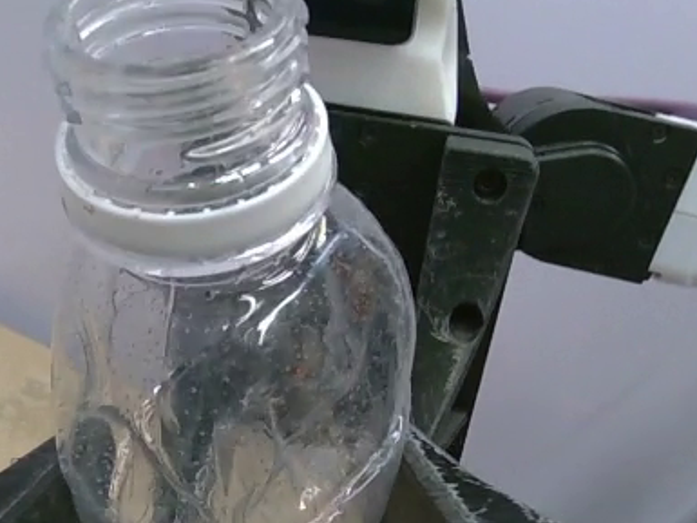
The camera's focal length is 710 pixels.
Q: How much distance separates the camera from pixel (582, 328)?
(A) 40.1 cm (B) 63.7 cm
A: B
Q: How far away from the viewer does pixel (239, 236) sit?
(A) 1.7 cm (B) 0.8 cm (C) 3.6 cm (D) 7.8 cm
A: D
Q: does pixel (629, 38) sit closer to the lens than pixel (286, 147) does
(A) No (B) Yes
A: A
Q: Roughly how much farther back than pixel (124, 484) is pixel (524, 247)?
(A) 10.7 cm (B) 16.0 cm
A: B
